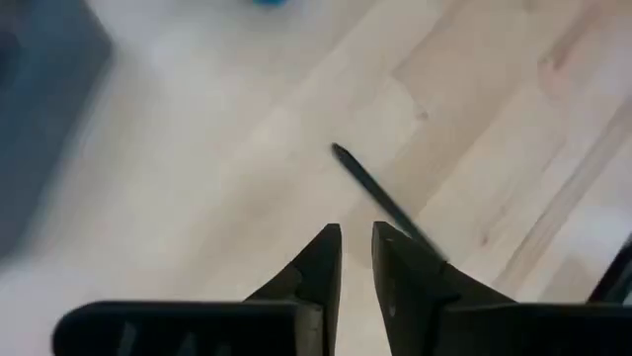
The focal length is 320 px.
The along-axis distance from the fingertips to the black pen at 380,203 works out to 14 centimetres.
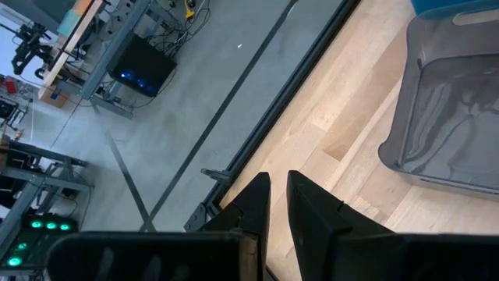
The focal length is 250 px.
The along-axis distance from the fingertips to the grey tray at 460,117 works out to 20 centimetres.
